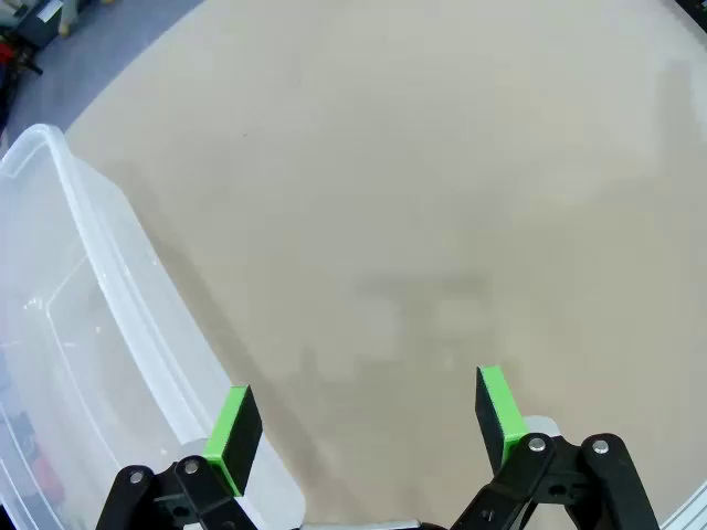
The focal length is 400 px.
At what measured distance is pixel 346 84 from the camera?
0.270 m

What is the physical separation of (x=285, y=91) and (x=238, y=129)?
4.6 cm

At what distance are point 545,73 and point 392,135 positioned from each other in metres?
0.128

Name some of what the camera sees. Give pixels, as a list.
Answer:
- clear plastic box [66,332]

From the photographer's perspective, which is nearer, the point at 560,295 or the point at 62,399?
the point at 560,295

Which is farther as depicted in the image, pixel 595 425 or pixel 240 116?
pixel 240 116

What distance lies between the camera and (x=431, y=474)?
23.1 centimetres

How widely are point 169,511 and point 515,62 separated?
32.3 centimetres

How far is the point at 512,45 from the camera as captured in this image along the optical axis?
25.4 cm

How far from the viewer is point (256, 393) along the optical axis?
0.838ft

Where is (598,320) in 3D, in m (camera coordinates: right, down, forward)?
(0.158, 0.032, 0.224)

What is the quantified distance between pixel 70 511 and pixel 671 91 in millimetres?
667

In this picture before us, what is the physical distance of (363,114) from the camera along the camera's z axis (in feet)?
0.870

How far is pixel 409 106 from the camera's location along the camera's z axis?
0.260 m

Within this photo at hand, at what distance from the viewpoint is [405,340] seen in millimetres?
244

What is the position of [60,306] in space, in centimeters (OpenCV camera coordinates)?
(-26.5, 3.2, 29.3)

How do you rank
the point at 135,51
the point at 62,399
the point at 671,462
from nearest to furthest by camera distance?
the point at 671,462 < the point at 62,399 < the point at 135,51

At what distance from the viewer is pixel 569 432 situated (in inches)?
8.62
